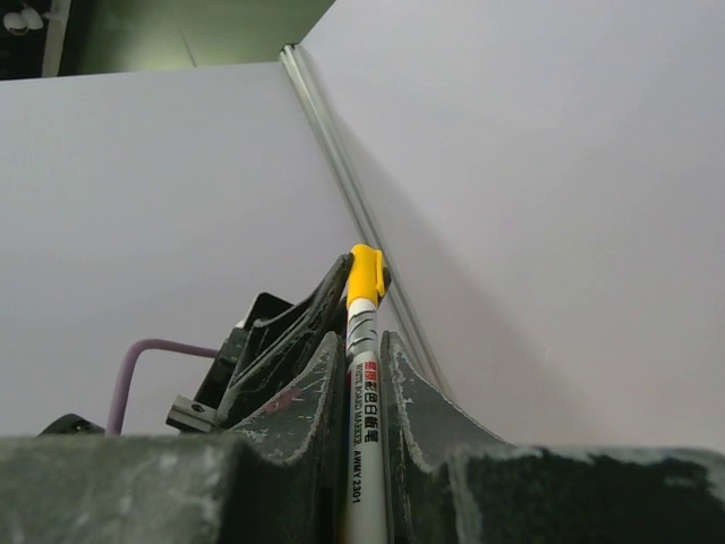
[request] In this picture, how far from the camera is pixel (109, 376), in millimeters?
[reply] Pixel (109, 376) sits 668 millimeters from the camera.
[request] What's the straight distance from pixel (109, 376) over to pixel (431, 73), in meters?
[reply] Pixel (431, 73) lies at a distance from pixel (109, 376) of about 0.653 meters.
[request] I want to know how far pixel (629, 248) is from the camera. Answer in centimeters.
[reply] Pixel (629, 248) sits 63.2 centimeters from the camera.
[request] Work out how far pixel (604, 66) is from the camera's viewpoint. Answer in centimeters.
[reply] The camera is separated from pixel (604, 66) by 58.9 centimeters.
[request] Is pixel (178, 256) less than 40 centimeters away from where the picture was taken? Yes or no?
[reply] No
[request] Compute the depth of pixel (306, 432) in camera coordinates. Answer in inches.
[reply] From where the picture was taken, pixel (306, 432) is about 3.0 inches away.
